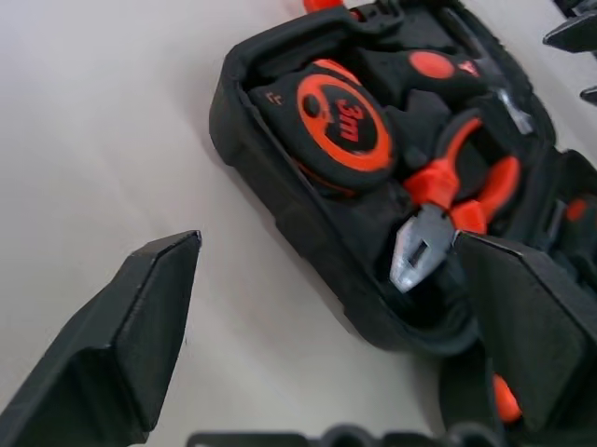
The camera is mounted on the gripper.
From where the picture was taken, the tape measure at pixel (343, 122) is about 15.4 cm away.
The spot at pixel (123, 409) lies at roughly 6.4 cm from the camera.
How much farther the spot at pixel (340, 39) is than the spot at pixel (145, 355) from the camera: 11.6 cm.
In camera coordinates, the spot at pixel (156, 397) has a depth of 7.1 cm.
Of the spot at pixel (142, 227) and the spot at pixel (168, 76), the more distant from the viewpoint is the spot at pixel (168, 76).
